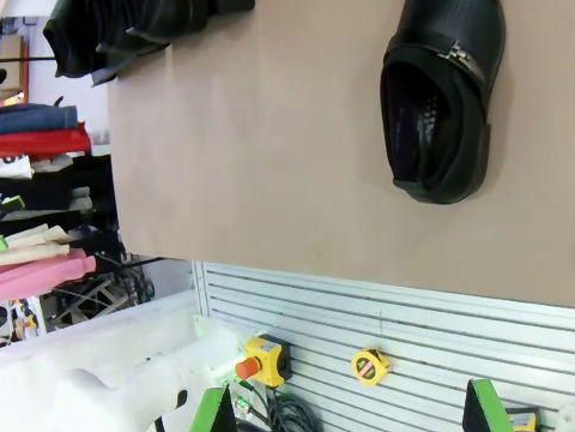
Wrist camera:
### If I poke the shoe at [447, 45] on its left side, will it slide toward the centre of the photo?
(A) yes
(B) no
B

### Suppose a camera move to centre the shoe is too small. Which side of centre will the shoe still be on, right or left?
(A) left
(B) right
B

